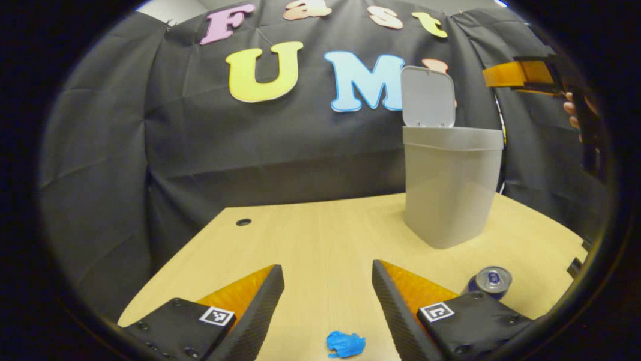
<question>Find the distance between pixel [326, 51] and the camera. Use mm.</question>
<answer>696 millimeters</answer>
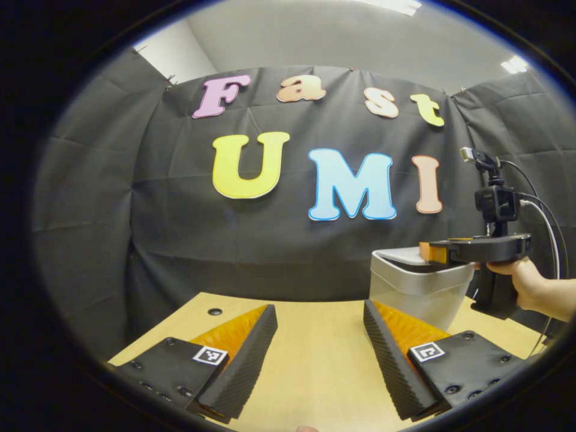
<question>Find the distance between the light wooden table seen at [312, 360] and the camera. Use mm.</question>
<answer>362 millimeters</answer>
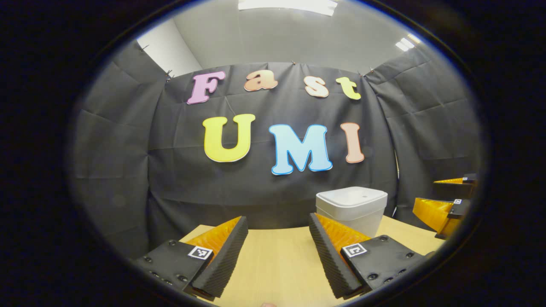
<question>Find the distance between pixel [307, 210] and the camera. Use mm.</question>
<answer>767 millimeters</answer>
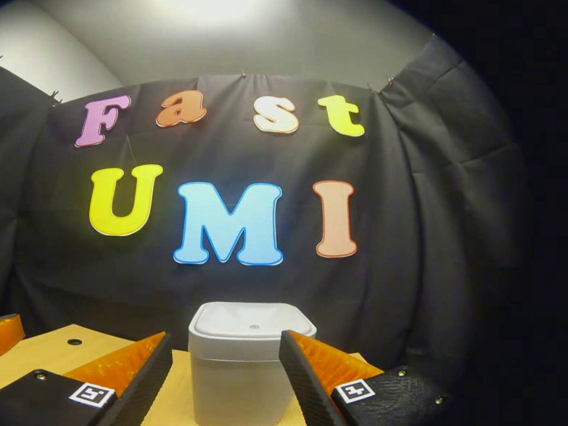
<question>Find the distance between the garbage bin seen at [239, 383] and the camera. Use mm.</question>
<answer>256 millimeters</answer>
